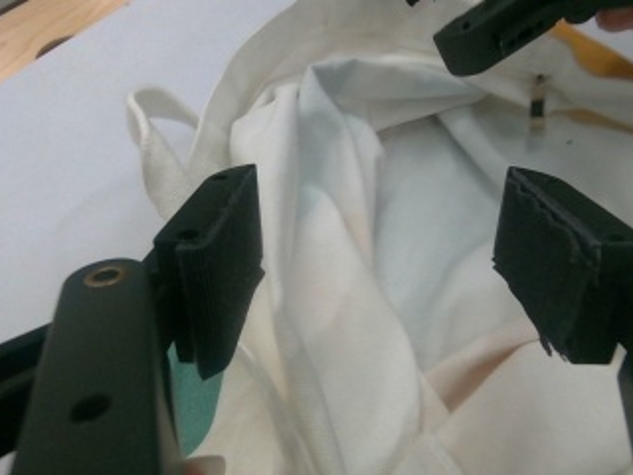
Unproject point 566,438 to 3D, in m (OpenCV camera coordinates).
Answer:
(0.081, 0.065, 0.132)

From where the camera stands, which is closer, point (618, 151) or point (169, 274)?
point (169, 274)

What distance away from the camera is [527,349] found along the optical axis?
0.150 m

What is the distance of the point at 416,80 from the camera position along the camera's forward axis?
226 millimetres

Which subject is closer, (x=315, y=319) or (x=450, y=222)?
(x=315, y=319)

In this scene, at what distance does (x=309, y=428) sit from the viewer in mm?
133

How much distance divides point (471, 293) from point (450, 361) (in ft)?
0.174

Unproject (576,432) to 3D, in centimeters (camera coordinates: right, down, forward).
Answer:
(8.5, 6.4, 13.3)

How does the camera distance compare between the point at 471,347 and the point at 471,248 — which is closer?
the point at 471,347

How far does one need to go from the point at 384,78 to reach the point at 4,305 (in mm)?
219

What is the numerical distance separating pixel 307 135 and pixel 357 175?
0.096 feet

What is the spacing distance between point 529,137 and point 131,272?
0.247 m

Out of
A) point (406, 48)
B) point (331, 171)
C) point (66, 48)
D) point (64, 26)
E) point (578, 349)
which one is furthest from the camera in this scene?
point (64, 26)

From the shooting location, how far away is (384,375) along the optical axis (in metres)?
0.148

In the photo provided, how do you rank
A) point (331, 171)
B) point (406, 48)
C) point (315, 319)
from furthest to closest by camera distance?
point (406, 48)
point (331, 171)
point (315, 319)

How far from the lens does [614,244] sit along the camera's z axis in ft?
0.229

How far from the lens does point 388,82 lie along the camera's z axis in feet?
0.731

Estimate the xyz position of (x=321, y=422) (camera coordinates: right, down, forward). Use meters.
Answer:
(0.002, 0.058, 0.134)

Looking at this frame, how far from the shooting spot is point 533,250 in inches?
3.59

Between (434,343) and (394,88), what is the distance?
0.439ft

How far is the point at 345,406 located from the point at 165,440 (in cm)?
10.2

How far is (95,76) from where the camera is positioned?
11.93 inches

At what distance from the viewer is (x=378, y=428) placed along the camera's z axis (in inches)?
5.45
